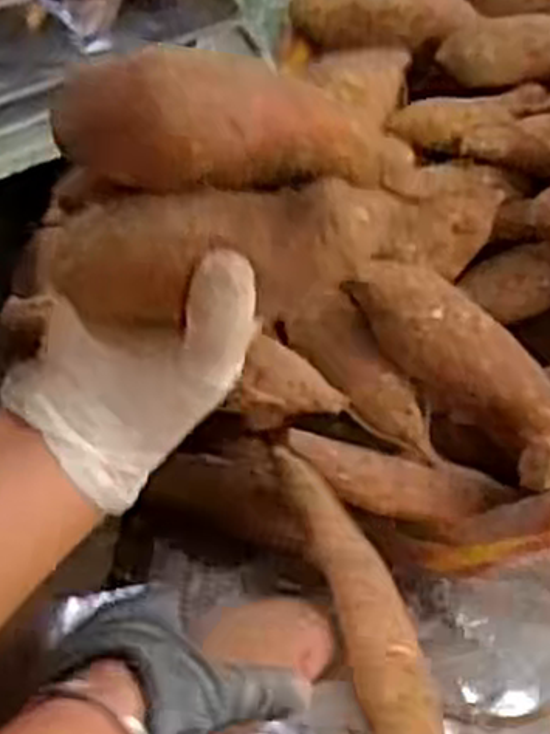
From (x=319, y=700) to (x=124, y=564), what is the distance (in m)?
0.143

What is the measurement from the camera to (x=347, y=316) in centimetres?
61.8

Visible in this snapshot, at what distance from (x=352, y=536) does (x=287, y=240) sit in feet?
0.609

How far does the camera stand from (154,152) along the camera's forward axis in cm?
41.3

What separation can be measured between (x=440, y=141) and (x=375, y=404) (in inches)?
9.02

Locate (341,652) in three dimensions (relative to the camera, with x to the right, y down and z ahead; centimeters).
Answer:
(3.2, 13.8, 55.2)

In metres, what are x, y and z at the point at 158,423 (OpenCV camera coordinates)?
(-0.044, 0.022, 0.440)

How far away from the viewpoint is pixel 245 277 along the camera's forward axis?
1.340ft

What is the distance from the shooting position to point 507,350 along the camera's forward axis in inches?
23.63

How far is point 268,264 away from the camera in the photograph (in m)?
0.422

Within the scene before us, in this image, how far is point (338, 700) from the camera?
1.886 ft

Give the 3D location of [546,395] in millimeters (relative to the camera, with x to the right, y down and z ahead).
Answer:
(140, 15, 599)

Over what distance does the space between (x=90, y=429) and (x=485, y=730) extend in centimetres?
25.8

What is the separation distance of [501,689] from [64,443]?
269 millimetres

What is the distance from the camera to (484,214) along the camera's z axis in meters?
0.707

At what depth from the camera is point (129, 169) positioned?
0.420 m

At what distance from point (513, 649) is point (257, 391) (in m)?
0.184

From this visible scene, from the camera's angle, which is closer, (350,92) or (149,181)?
(149,181)

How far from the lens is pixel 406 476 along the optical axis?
57.4cm
